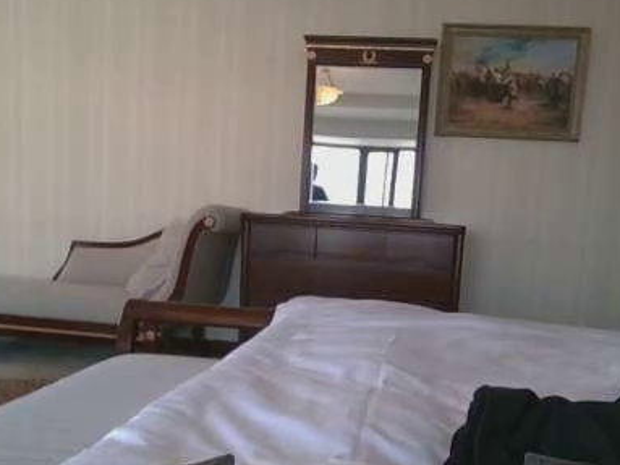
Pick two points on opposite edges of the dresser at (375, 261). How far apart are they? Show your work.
Actual size ~ 112.3 cm
Edges: (241, 258), (461, 264)
Apparent size = sqrt((461 - 241)**2 + (264 - 258)**2) = 220 px
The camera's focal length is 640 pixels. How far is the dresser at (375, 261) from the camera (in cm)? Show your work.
Depth = focal length * actual size / apparent size = 640 * 112.3 / 220 = 326.7 cm
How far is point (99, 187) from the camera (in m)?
3.814
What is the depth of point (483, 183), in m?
3.583
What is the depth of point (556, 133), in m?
3.497
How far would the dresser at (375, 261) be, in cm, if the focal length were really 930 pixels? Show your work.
Depth = focal length * actual size / apparent size = 930 * 112.3 / 220 = 474.7 cm
